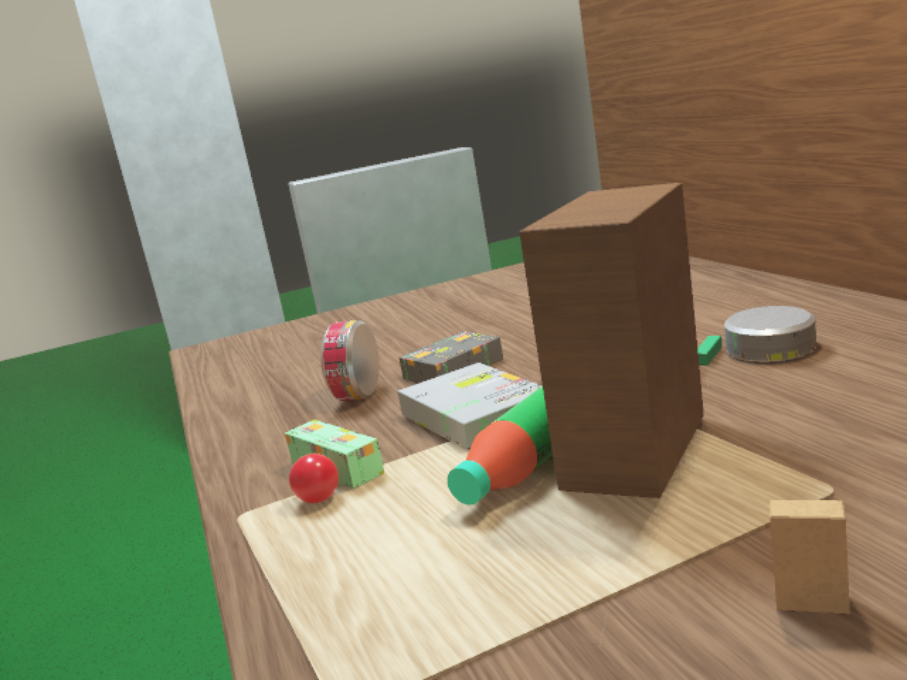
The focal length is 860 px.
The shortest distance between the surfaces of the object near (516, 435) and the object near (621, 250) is 0.5 centimeters.
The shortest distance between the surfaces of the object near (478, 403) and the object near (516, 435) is 1.1 centimeters.
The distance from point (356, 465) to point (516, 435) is 14.5 centimeters.
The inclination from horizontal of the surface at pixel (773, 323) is 1 deg.
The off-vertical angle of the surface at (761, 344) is 0 deg.
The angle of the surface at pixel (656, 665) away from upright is 90 deg.
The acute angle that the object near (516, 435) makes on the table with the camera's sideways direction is 55 deg.
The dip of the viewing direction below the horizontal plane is 16 deg.
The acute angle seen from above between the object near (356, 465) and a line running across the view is 48 deg.
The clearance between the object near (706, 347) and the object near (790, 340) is 0.8 centimeters.
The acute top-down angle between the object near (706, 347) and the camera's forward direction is 34 deg.
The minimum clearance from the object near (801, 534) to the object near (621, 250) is 12.8 centimeters.
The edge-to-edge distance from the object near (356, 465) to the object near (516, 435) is 9.1 centimeters.
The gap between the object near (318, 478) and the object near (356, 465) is 0.7 centimeters.
